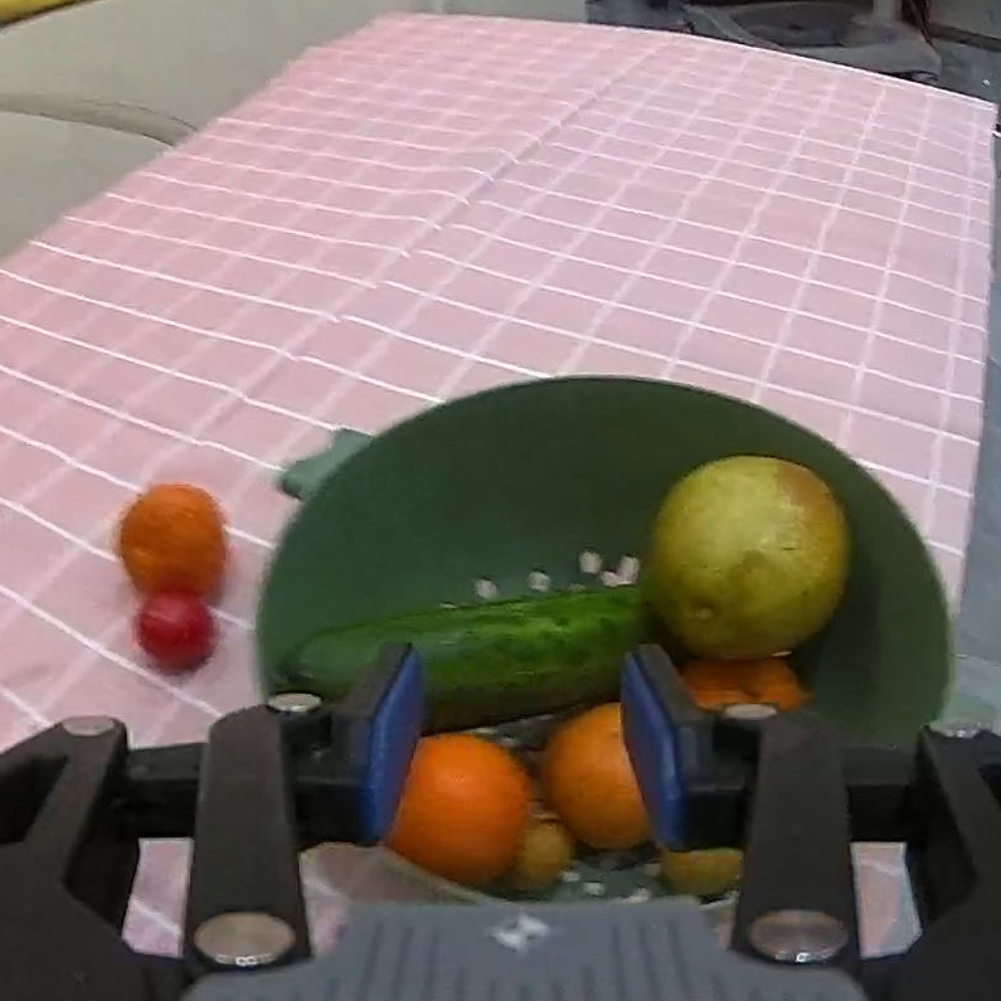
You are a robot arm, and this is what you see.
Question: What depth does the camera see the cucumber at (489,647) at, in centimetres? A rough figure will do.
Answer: Roughly 26 centimetres from the viewpoint.

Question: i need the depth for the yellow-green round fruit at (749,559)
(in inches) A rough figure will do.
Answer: Roughly 10 inches.

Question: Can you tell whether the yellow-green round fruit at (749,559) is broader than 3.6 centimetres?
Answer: Yes

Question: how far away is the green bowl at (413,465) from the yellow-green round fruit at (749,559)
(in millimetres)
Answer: That's roughly 118 millimetres.

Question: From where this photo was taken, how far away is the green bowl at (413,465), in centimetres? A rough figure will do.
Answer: Somewhere near 32 centimetres.

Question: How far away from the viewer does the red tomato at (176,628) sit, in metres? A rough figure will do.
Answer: Estimated at 0.32 metres.

